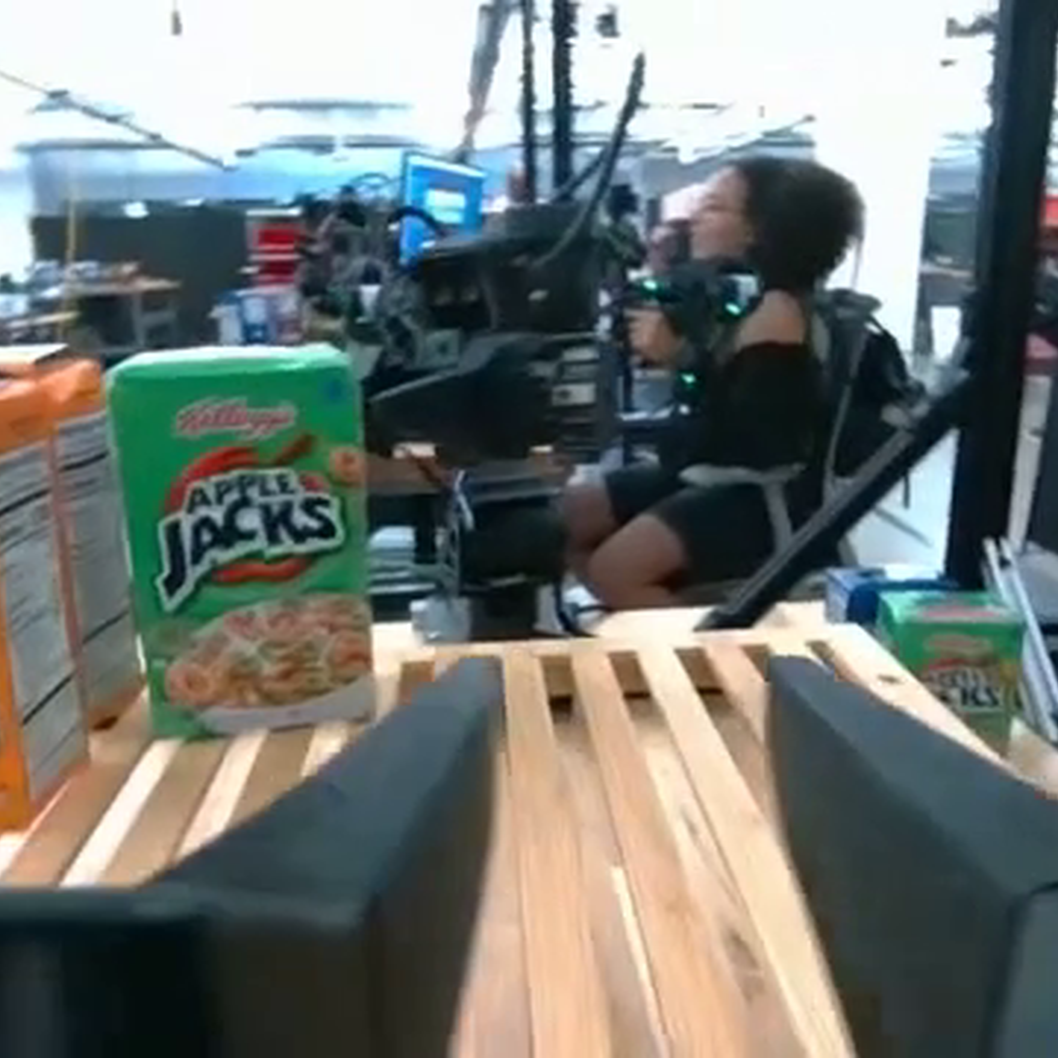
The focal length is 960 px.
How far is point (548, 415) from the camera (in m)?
0.456
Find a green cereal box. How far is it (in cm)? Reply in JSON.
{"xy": [236, 421], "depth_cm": 29.4}
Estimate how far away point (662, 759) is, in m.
0.306
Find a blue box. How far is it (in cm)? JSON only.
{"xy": [856, 586], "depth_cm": 60.0}
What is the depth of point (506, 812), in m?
0.274
